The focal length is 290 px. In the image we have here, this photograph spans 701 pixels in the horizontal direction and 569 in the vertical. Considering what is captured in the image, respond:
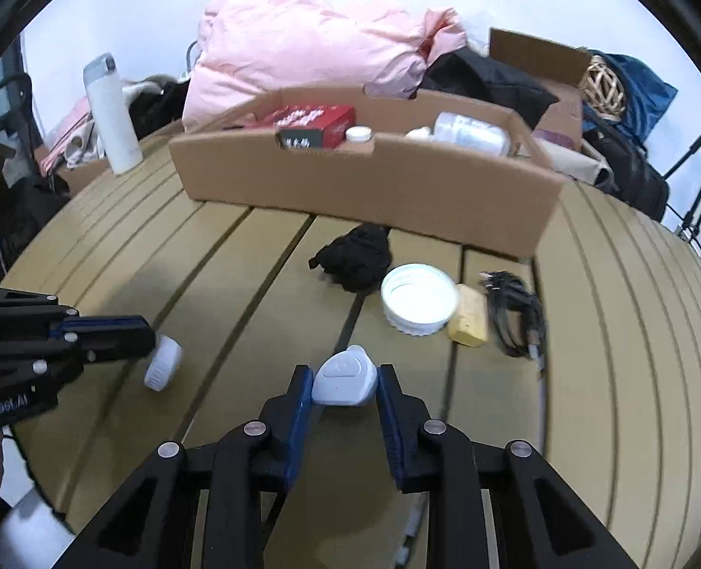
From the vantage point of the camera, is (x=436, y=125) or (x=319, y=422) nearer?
(x=319, y=422)

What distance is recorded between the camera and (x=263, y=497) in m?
0.095

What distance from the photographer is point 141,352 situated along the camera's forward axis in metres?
0.117

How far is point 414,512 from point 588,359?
0.137m

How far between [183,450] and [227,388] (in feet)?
0.235

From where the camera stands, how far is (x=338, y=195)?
199 mm

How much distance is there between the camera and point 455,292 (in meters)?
0.148

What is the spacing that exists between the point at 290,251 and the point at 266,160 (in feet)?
0.233

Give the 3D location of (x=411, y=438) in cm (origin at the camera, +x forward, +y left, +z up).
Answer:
(7.2, -1.7, -4.3)

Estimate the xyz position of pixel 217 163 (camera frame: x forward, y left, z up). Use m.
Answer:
(0.206, 0.108, 0.100)

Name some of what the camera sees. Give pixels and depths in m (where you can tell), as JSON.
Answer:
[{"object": "cardboard box", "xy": [349, 185], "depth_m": 0.190}, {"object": "slatted table", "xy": [609, 356]}]

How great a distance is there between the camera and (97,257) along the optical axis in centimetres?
20.8

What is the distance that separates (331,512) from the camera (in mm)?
92

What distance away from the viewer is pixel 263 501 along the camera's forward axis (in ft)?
0.307

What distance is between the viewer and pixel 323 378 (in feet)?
0.353

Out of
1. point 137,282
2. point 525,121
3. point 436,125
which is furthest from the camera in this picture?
point 525,121

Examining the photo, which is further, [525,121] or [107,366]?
[525,121]

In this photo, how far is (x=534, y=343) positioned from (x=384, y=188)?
0.132 metres
